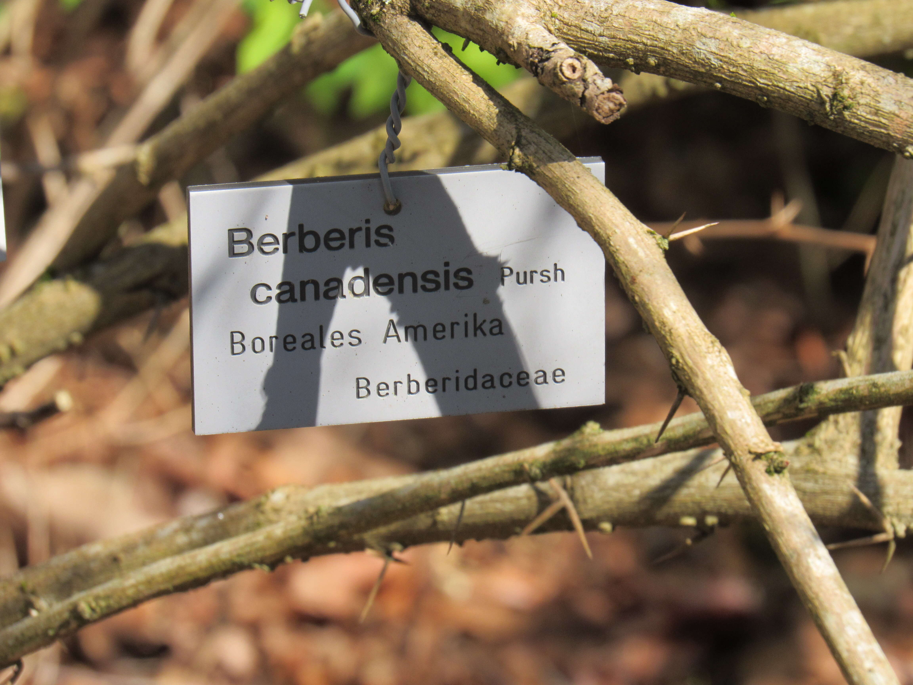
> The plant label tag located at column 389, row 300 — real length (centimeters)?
10.6 centimeters.
